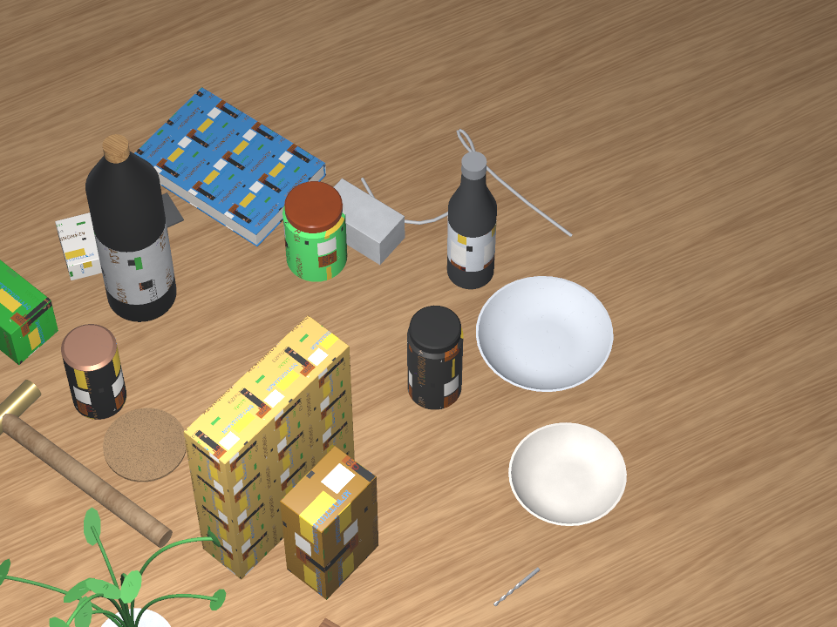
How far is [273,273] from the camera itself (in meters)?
2.99

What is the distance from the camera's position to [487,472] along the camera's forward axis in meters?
2.83

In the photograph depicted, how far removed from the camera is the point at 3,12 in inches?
126.81

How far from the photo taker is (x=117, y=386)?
2.83 m

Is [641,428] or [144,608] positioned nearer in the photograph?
[144,608]

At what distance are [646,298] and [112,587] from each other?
0.85 m

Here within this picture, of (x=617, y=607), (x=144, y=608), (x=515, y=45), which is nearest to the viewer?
(x=144, y=608)

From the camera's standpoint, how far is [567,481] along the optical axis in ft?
9.25

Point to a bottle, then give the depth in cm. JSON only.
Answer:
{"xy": [472, 226], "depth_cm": 285.7}

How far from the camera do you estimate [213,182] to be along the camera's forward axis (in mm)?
3030

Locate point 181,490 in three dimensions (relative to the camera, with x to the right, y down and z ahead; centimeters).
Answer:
(-28.4, 21.3, 281.6)

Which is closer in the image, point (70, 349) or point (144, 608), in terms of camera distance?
point (144, 608)

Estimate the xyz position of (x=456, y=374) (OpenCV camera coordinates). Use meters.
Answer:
(0.046, 0.073, 2.823)

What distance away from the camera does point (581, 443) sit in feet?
9.30

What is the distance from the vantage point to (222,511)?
8.627ft

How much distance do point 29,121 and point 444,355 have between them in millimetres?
717

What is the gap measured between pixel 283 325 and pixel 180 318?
0.430 feet

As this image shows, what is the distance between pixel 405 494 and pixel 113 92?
726 mm
